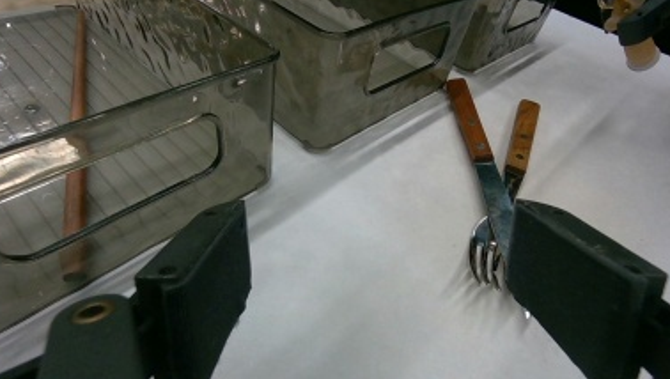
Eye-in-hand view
(1) Please determine whether the spot at <392, 177> is closer to the camera than the fork at <481, 254>.
A: No
B: Yes
Solution: A
(2) what depth is the knife at <475, 135> at
A: 0.258 m
B: 0.392 m
Solution: A
(3) Looking at this photo, is the spot at <433, 186> farther from the camera than the spot at <273, 250>?
A: Yes
B: No
Solution: A
(4) depth from camera for the spot at <617, 89>
A: 0.367 m
B: 0.245 m
Solution: A
